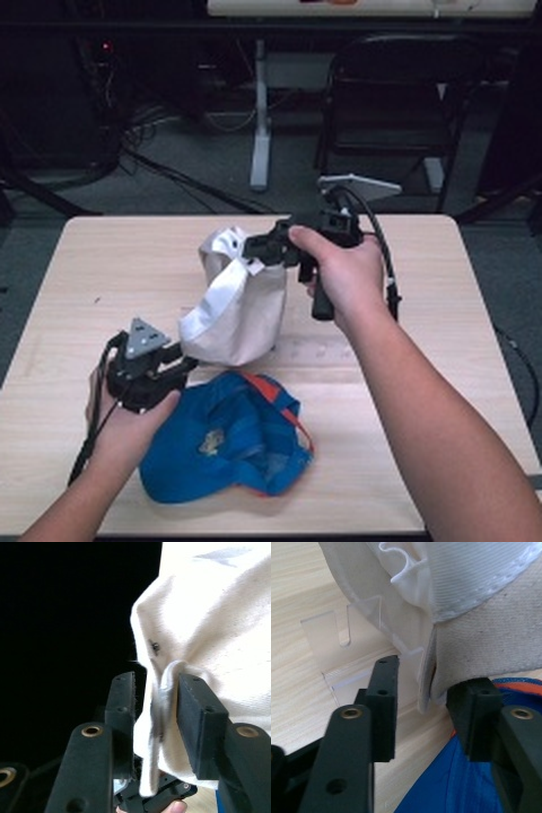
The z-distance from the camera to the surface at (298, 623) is 26.9cm.
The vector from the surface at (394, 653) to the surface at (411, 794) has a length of 14.8cm.
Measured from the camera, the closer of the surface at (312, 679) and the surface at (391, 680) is the surface at (391, 680).
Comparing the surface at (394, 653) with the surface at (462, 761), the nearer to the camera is the surface at (462, 761).
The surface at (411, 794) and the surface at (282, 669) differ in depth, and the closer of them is the surface at (411, 794).
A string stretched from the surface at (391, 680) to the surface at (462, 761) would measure 8.3cm.
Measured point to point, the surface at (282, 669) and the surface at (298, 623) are 6.2cm apart.
